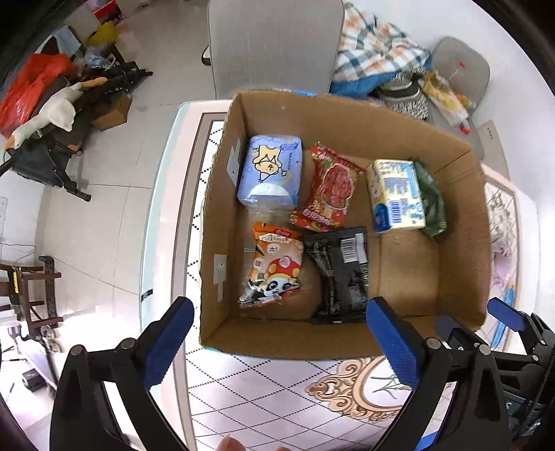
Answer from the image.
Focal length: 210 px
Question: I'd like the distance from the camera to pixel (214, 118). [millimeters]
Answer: 293mm, roughly.

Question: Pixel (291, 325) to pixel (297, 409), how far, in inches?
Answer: That's roughly 6.6in.

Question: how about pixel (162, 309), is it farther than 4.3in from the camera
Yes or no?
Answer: Yes

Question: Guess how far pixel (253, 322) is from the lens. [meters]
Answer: 0.238m.

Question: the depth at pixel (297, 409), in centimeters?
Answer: It's 25.0cm away.

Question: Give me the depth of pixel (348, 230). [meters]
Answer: Depth: 0.251m.

